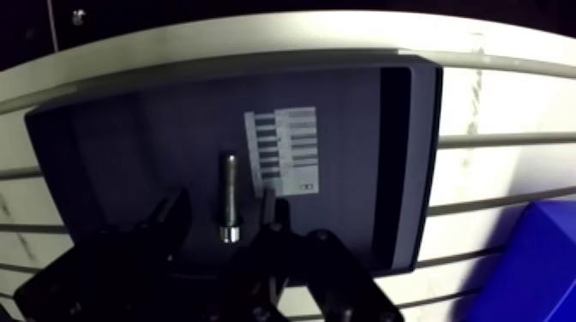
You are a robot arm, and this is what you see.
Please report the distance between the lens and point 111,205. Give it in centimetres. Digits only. 18.6
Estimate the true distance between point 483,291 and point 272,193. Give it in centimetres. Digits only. 22.2
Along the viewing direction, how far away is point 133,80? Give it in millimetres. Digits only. 145
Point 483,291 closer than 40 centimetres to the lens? yes
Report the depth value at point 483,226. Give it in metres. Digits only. 0.212
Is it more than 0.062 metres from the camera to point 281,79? yes
